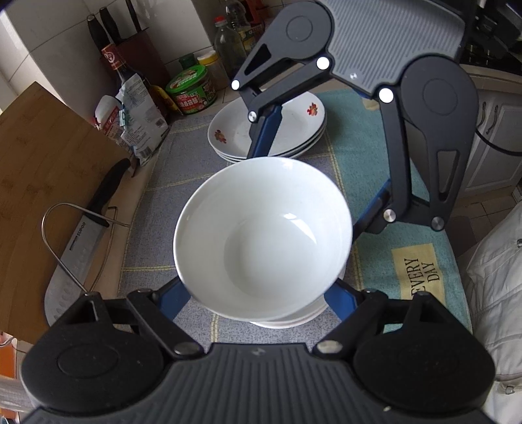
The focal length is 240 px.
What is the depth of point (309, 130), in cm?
35.4
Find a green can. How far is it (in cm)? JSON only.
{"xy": [192, 92], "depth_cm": 46.3}
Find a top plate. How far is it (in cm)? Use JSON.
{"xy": [303, 113], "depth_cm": 37.4}
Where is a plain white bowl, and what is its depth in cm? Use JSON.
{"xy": [263, 236], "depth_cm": 17.1}
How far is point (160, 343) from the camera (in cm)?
6.2
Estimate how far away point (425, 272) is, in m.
0.212
